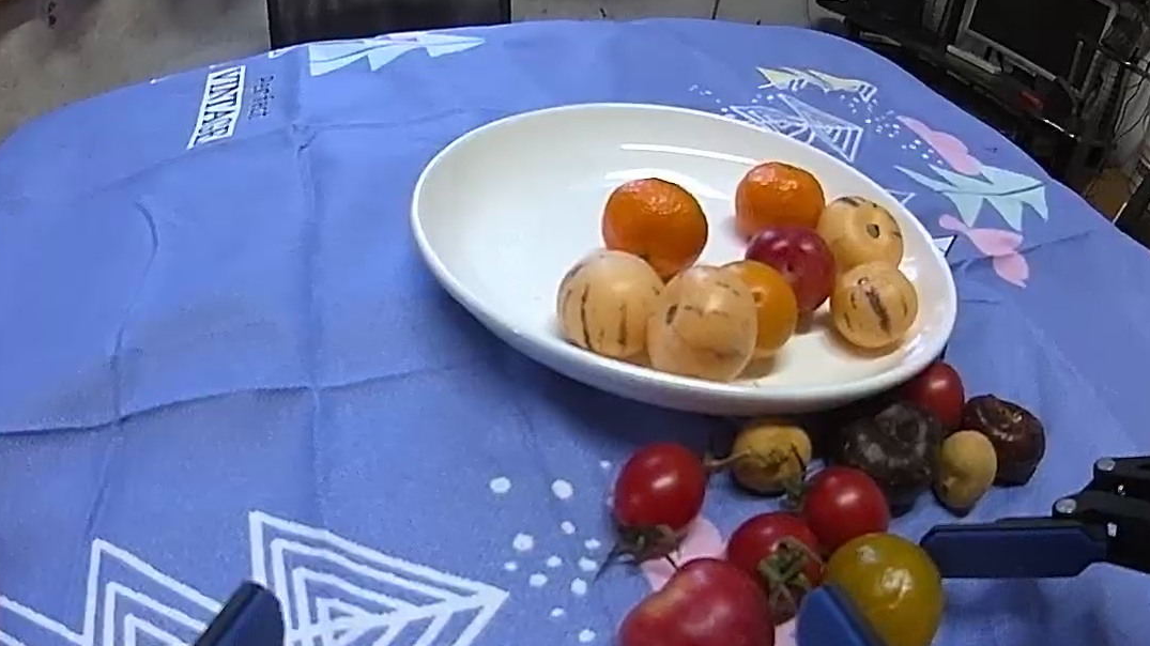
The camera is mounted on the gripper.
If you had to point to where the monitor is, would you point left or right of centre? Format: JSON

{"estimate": "right"}

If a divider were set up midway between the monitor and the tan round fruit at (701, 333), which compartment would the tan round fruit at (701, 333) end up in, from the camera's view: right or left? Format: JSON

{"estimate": "left"}

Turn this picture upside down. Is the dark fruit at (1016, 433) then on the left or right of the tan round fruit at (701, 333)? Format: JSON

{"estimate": "left"}

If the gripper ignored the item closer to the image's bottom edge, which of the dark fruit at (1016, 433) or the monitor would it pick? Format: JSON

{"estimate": "the monitor"}

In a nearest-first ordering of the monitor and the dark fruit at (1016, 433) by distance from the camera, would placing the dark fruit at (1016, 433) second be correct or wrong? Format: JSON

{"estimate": "wrong"}

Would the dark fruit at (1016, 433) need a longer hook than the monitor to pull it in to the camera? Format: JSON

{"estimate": "no"}

